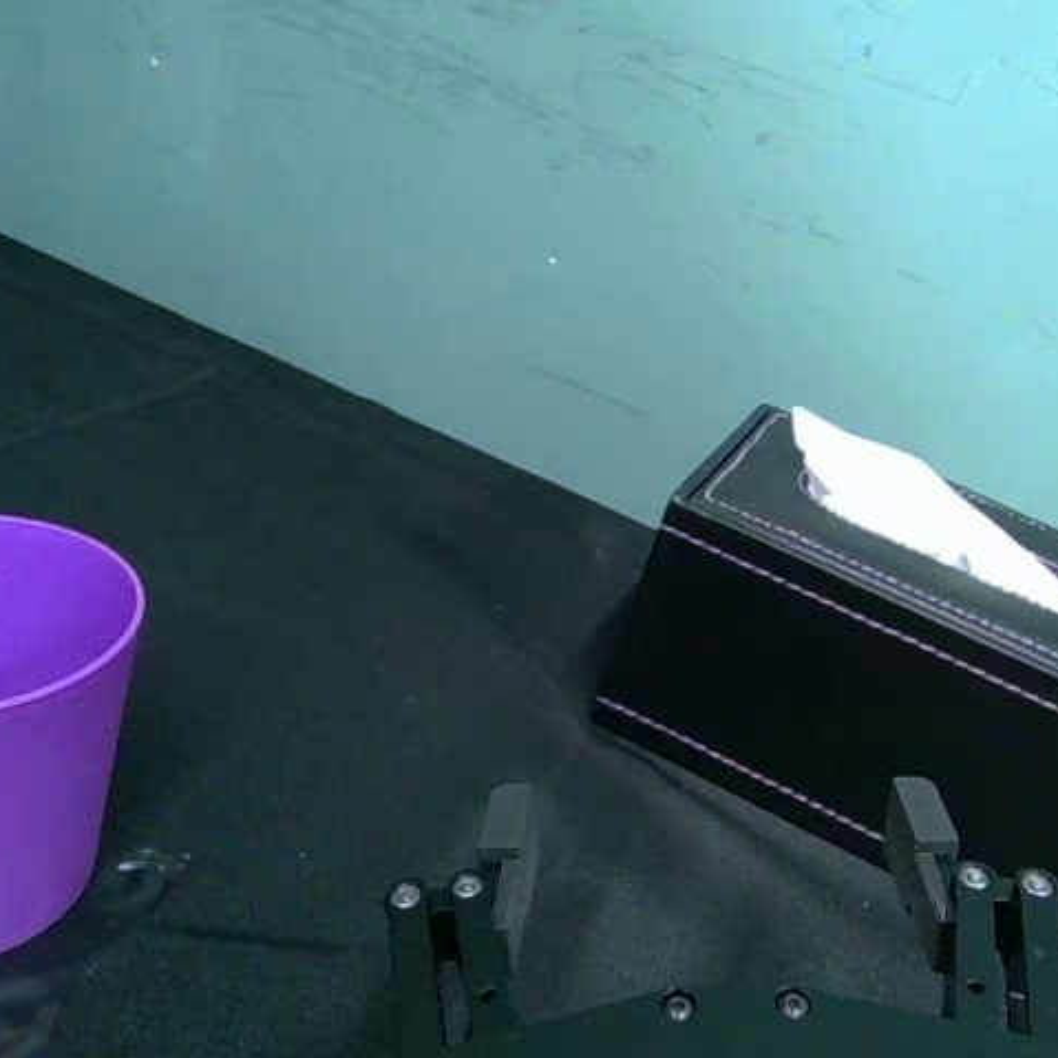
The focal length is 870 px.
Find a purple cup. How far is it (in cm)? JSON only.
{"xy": [43, 606], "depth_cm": 20.2}
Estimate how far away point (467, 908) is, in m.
0.15
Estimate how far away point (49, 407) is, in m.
0.38
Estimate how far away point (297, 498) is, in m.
0.38
